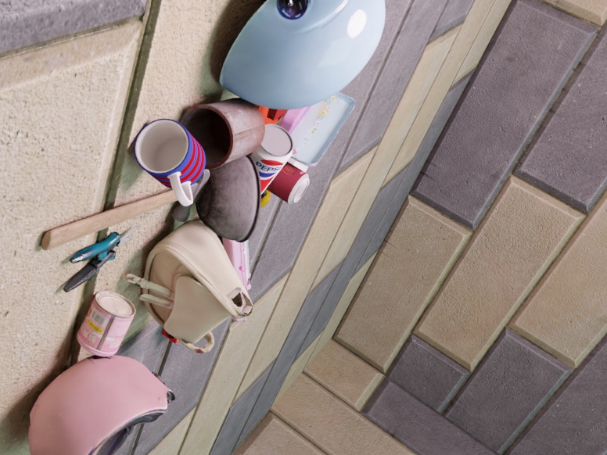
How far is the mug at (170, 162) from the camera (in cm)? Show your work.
Edges: (142, 127), (204, 184)
Actual size across the view: about 11.0 cm
Apparent size = sqrt((204 - 142)^2 + (184 - 127)^2) = 84 px
Focal length: about 720 px
Distance from the camera = focal length * actual size / apparent size = 720 * 11.0 / 84 = 94.3 cm
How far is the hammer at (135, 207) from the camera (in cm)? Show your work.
Edges: (40, 246), (205, 182)
Actual size across the view: about 24.5 cm
Apparent size = sqrt((205 - 40)^2 + (246 - 182)^2) = 177 px
Distance from the camera = focal length * actual size / apparent size = 720 * 24.5 / 177 = 99.7 cm
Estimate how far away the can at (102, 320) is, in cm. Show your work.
Edges: (120, 294), (91, 355)
Actual size across the view: about 10.1 cm
Apparent size = sqrt((120 - 91)^2 + (355 - 294)^2) = 68 px
Distance from the camera = focal length * actual size / apparent size = 720 * 10.1 / 68 = 106.9 cm
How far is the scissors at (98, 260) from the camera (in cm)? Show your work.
Edges: (62, 287), (132, 228)
Actual size across the view: about 12.8 cm
Apparent size = sqrt((132 - 62)^2 + (287 - 228)^2) = 92 px
Distance from the camera = focal length * actual size / apparent size = 720 * 12.8 / 92 = 100.2 cm
